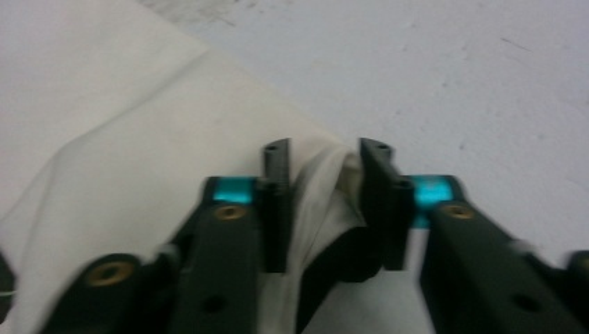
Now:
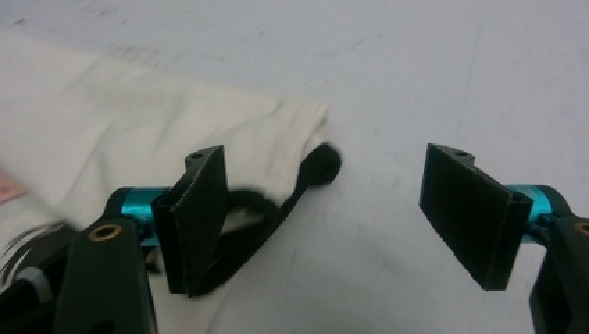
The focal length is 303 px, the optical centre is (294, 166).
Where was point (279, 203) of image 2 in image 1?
moved
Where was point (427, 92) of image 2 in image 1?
out of view
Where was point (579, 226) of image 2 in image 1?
on the gripper
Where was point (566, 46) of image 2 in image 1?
out of view
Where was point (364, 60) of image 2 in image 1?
out of view
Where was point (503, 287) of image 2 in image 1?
on the gripper
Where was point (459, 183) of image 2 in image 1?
on the gripper
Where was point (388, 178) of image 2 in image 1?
[582, 93]
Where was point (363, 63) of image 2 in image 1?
out of view
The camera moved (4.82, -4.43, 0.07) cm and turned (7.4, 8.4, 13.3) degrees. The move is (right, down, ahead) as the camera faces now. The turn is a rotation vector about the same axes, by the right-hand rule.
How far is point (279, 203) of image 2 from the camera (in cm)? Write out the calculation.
Same point in image 1: it moved, so can't triangulate
Depth ≈ 13.5 cm
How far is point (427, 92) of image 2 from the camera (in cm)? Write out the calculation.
Same point in image 1: out of view, so can't triangulate
Depth ≈ 17.9 cm
